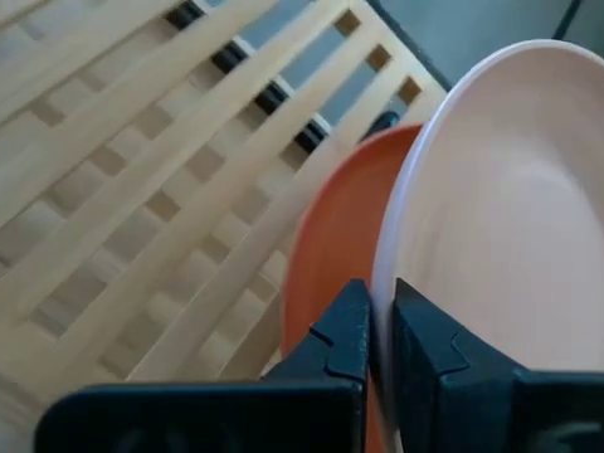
Find the depth of the pink plate at <556, 227>. Measure in centimetres. Roughly is fine. Don't use digits.
=> Sixteen centimetres
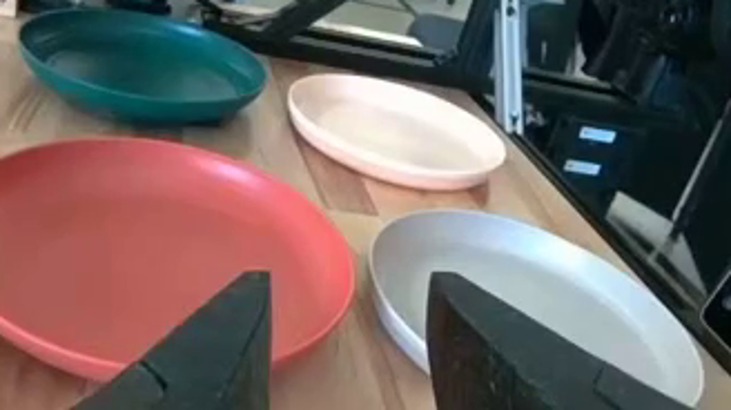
Find the depth of the red-orange plate at <145, 250>. Measure in centimetres. Roughly is fine. Don't use digits.
=> Thirty-eight centimetres
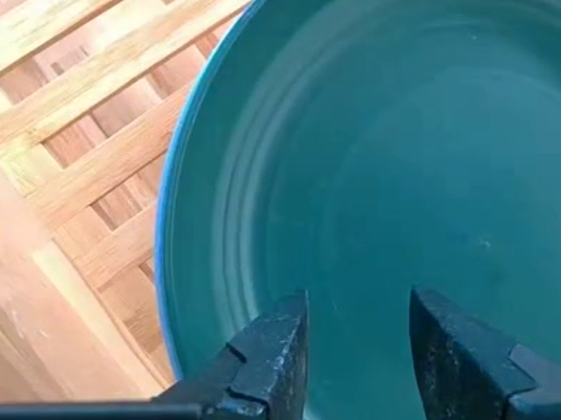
Find the depth of the spot at pixel <50, 161>. Measure in centimetres. Roughly is fine. Don't use digits.
=> Seventeen centimetres
